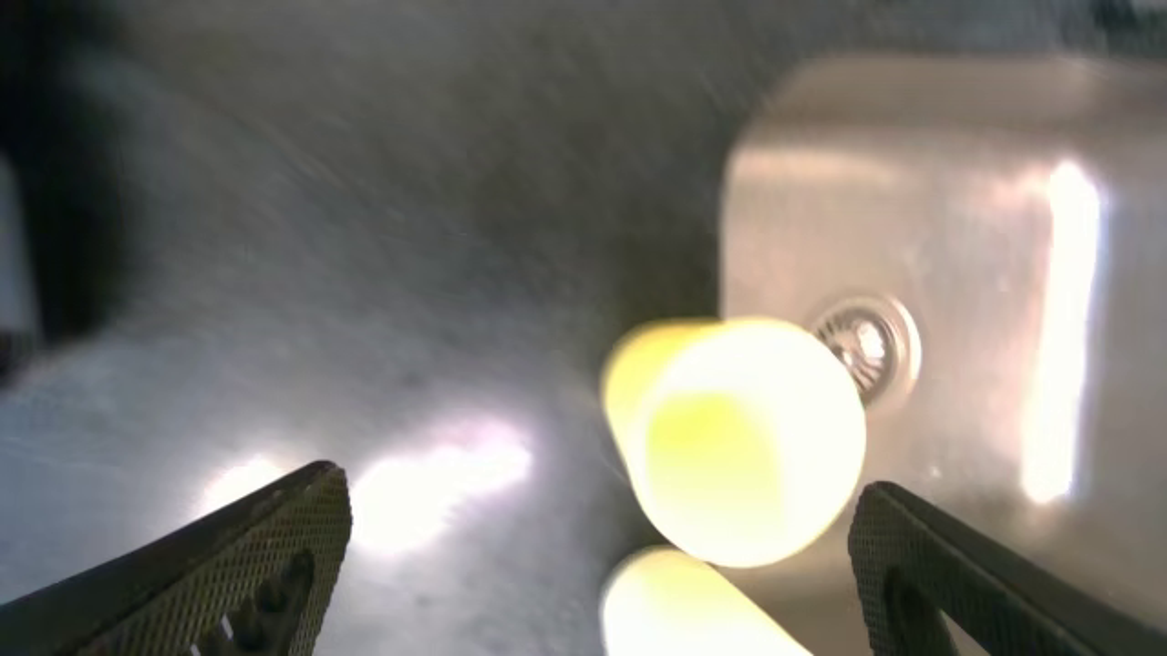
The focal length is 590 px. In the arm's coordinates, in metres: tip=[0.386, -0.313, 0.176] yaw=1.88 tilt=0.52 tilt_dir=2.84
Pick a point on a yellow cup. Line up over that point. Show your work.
Yellow cup: pixel (741, 438)
Going straight down, the gripper lands at: (477, 399)
Gap right in the picture ≈ 0.095 m
Gap up in the picture ≈ -0.011 m
Picture right, in the arm's axes = (cos(yaw), sin(yaw)) = (cos(1.88), sin(1.88)) = (-0.304, 0.953)
Picture up, in the arm's axes = (-sin(yaw), cos(yaw)) = (-0.953, -0.304)
Move = gap right × picture right + gap up × picture up = 0.095 × (-0.304, 0.953) + (-0.011) × (-0.953, -0.304) = (-0.018, 0.094) m
New position = tip + move = (0.386, -0.313) + (-0.018, 0.094) = (0.368, -0.219) m
Distance to move = √((-0.018)² + 0.094²) = 0.096 m
Already lined up (within 0.02 m)? 0.096 ≥ 0.02, so no
